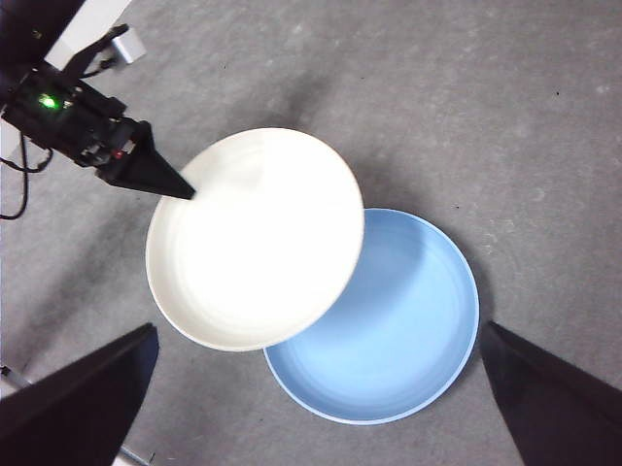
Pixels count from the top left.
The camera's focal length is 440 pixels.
[INFO] distance pixel (354, 54) to the blue plate near (388, 330) (centimetres): 38.8
[INFO] the white plate near (256, 239) camera range (centimetres): 40.5
[INFO] measured depth of the blue plate near (388, 330) (centimetres): 40.1
[INFO] depth of pixel (354, 54) (centimetres): 60.0
[INFO] pixel (215, 368) z-depth (centimetres): 43.9
[INFO] range to pixel (241, 247) (centimetres): 40.6
[INFO] real distance pixel (215, 368) to the white plate near (256, 239) (centimetres): 14.2
